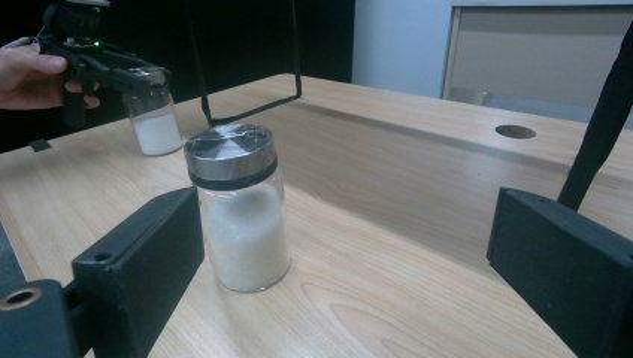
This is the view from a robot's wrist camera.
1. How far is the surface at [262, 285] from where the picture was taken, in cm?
about 25.0 cm
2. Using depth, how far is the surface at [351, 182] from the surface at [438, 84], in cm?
about 150.4 cm
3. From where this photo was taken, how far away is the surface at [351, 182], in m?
about 0.389 m
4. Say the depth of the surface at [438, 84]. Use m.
about 1.680 m
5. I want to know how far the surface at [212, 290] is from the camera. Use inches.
about 10.0 in
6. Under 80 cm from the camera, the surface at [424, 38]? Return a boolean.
false
